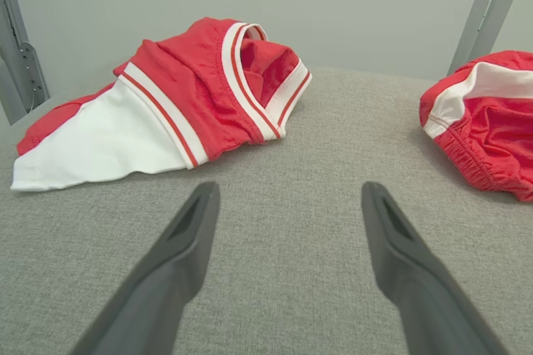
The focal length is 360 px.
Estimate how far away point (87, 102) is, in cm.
32.5
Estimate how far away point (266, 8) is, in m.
0.739
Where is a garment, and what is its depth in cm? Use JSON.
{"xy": [202, 95], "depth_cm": 28.6}
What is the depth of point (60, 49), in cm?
81.4
